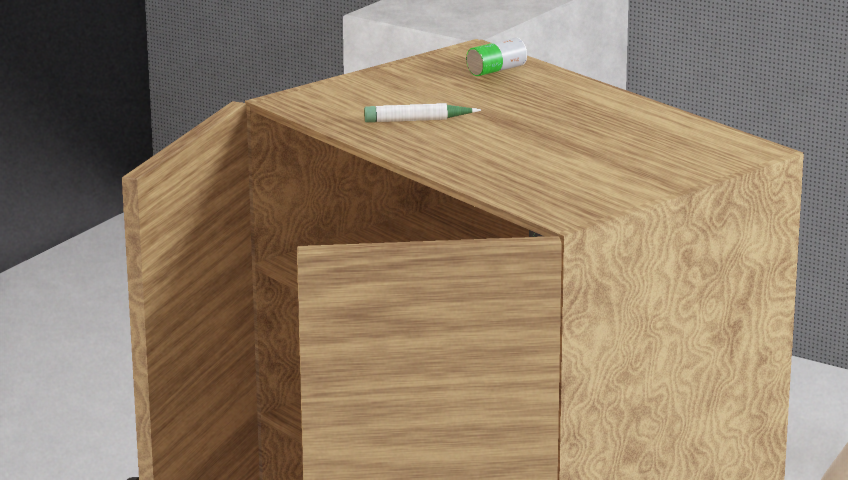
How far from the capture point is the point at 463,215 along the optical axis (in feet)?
7.450

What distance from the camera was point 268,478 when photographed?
88.85 inches

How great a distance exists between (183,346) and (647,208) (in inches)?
17.15

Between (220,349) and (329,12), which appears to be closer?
(220,349)

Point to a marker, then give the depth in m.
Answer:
[414, 112], 2.058 m

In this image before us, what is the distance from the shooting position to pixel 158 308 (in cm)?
201.1

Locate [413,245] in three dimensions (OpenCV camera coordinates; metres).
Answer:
(-0.008, 0.004, 1.813)

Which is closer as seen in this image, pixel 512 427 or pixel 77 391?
pixel 512 427

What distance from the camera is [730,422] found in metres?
2.028

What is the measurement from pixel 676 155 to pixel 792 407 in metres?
3.094

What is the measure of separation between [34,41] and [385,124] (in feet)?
12.025

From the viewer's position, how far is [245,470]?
7.288ft

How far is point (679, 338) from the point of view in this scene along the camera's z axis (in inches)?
76.86

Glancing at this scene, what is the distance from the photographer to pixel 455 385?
1.855 meters

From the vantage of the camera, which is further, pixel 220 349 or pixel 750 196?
pixel 220 349

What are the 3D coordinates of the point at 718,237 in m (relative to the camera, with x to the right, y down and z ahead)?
(0.236, -0.002, 1.947)

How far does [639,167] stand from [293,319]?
41.2 cm

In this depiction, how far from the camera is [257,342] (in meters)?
2.199
